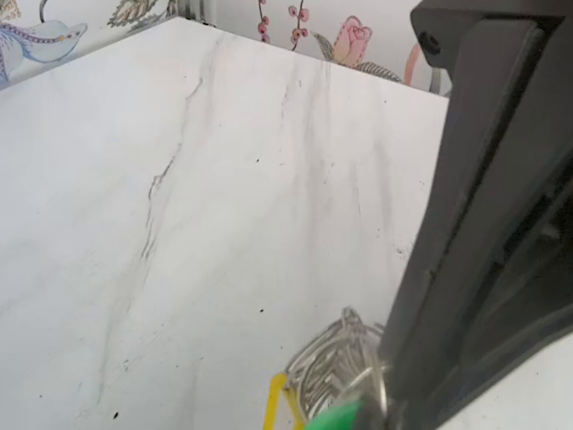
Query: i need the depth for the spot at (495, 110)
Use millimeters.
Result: 111 millimeters
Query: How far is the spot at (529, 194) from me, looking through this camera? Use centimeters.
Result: 10.1 centimeters
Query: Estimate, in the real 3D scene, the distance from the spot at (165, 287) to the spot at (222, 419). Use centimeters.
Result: 10.2 centimeters
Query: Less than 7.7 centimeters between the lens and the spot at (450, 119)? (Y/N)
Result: N
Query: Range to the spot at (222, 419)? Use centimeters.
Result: 33.3 centimeters
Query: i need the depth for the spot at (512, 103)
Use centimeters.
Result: 11.1 centimeters
